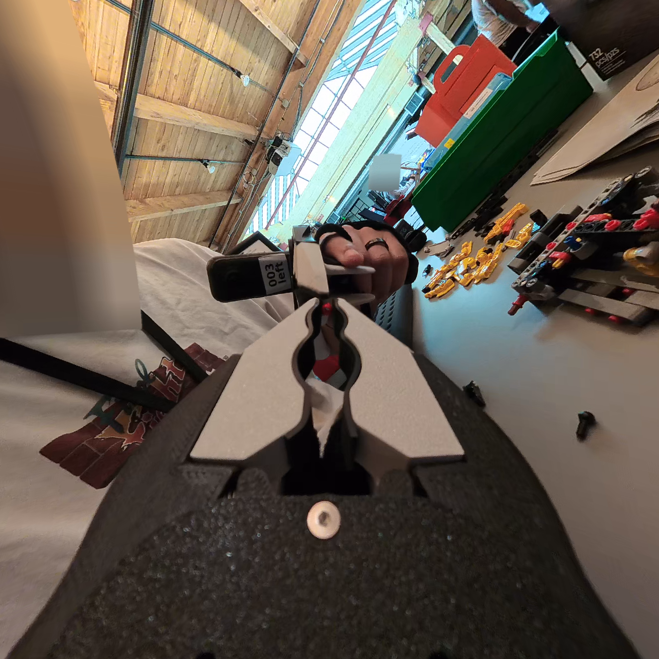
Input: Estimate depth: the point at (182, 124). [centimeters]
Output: 315.6 cm
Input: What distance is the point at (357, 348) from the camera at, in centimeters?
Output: 9.8 cm
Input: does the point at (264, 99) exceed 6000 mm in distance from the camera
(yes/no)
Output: no
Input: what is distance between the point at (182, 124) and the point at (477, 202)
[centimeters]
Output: 390.0 cm
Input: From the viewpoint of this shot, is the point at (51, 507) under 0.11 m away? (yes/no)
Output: no
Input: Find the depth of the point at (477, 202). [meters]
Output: 0.515 m
